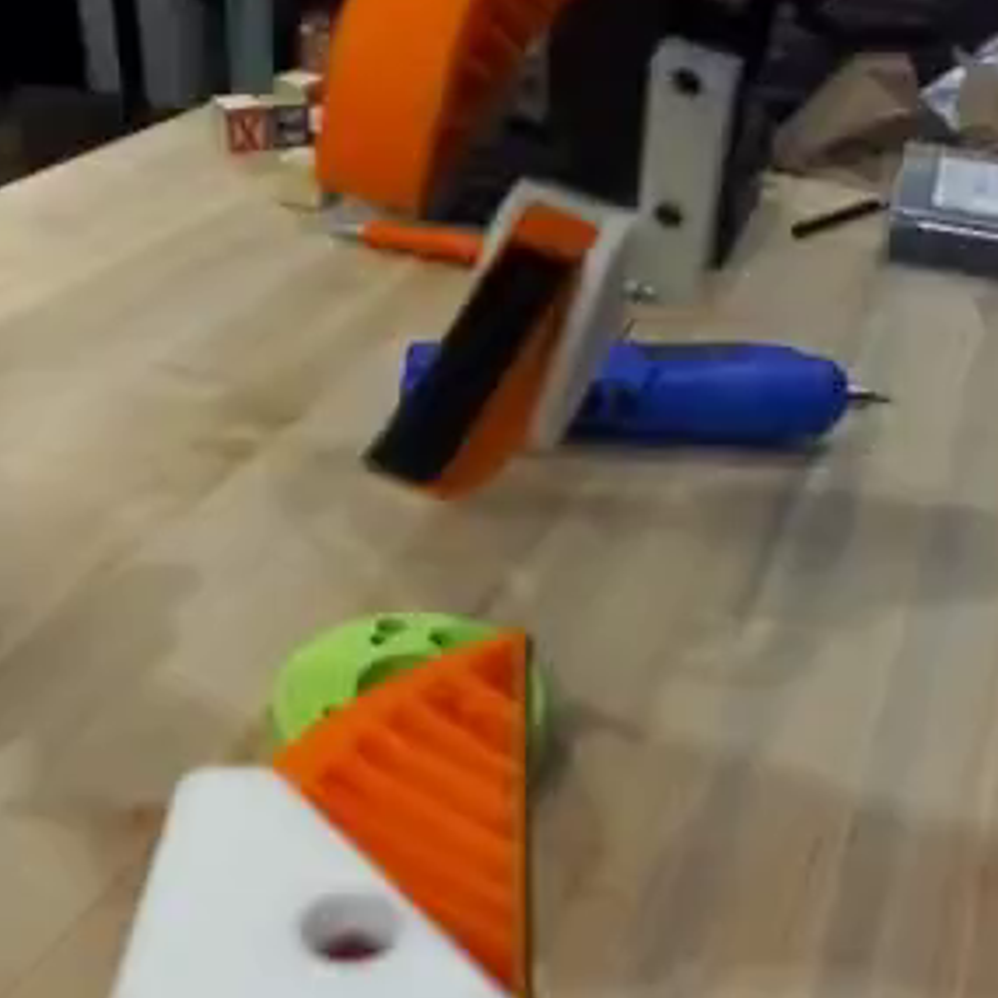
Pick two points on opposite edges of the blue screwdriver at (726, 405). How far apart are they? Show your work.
Real size ≈ 4.5 cm
Opposite edges: (725, 446), (728, 344)
Size in pixels = √((728 - 725)² + (446 - 344)²) = 102 px
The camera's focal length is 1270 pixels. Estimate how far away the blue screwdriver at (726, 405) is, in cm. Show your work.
Distance = focal length × real size / size in pixels = 1270 × 4.5 / 102 = 56.0 cm
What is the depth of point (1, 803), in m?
0.385
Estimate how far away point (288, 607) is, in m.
0.475
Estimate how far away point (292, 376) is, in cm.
62.9
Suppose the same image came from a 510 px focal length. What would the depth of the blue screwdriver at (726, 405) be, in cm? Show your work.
Distance = focal length × real size / size in pixels = 510 × 4.5 / 102 = 22.5 cm
